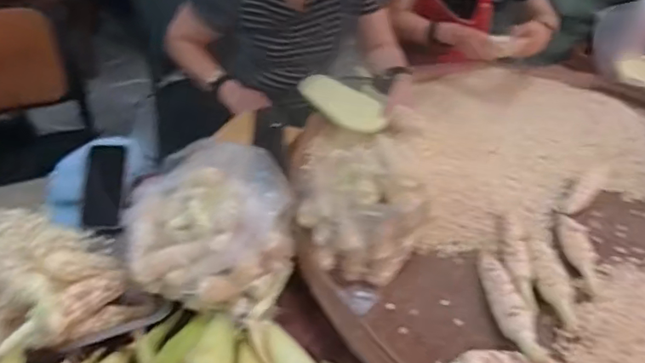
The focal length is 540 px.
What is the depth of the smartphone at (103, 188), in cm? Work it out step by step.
Edge pixels: (108, 145), (98, 230)
True size across the view ≈ 16.0 cm
Size in pixels = √((108 - 98)² + (230 - 145)²) = 86 px
Depth = focal length · true size / size in pixels = 540 · 16.0 / 86 = 100.5 cm
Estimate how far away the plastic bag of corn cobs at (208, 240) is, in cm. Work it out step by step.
Edge pixels: (209, 138), (209, 310)
True size across the view ≈ 27.8 cm
Size in pixels = 310 - 138 = 172 px
Depth = focal length · true size / size in pixels = 540 · 27.8 / 172 = 87.3 cm
